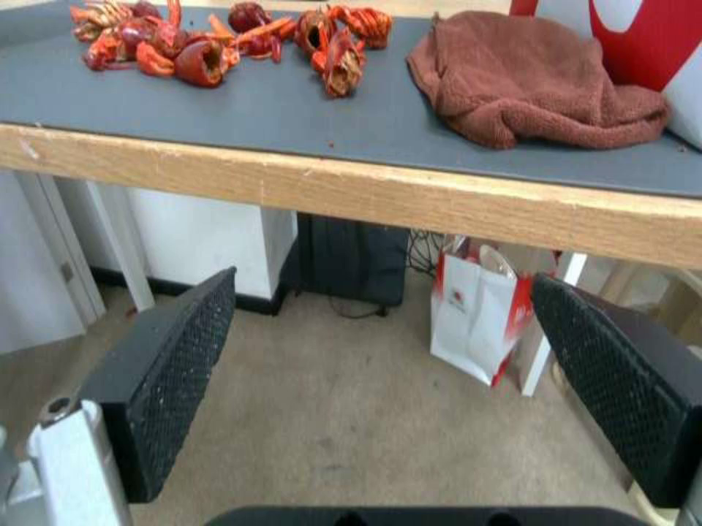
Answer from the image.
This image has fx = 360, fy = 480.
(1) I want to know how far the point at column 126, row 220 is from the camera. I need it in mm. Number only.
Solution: 1158
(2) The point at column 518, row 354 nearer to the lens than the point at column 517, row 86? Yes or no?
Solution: No.
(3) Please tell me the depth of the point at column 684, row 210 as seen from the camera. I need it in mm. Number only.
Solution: 169
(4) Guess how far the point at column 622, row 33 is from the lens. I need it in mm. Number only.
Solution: 253
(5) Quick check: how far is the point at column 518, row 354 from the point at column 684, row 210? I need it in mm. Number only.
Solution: 1058
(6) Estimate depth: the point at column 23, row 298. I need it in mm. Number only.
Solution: 1107
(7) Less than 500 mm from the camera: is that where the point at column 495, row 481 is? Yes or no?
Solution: No.
